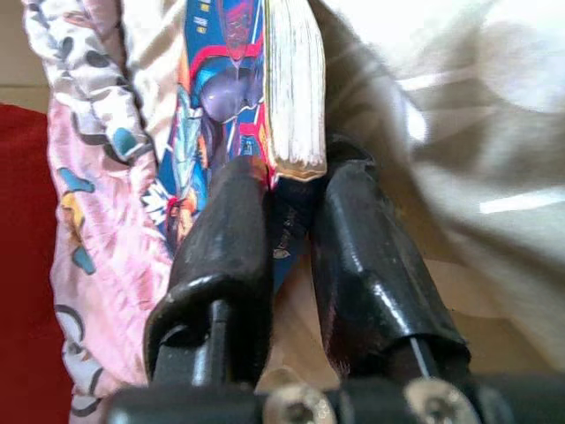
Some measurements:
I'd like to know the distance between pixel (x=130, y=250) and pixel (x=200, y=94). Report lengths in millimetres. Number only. 166
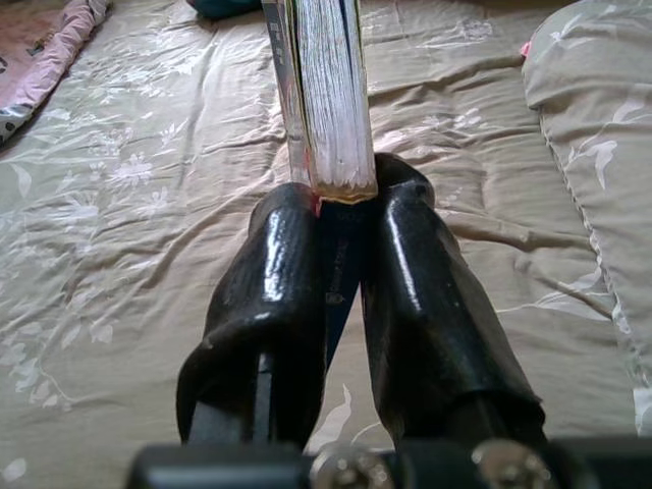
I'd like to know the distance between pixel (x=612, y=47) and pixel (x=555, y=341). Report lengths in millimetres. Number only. 375
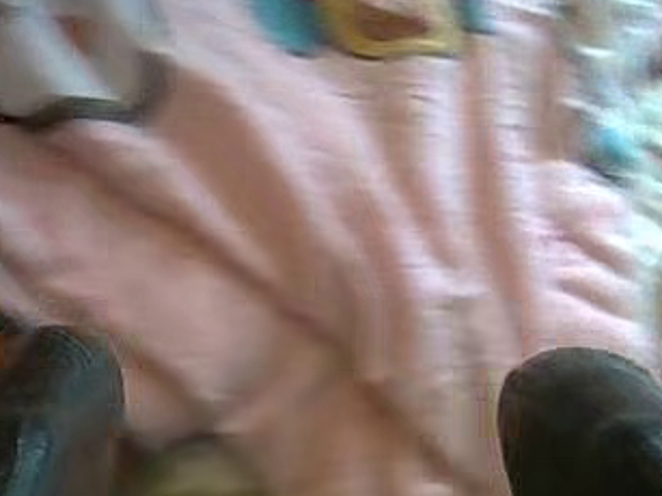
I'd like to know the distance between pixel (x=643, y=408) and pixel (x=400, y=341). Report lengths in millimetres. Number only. 247
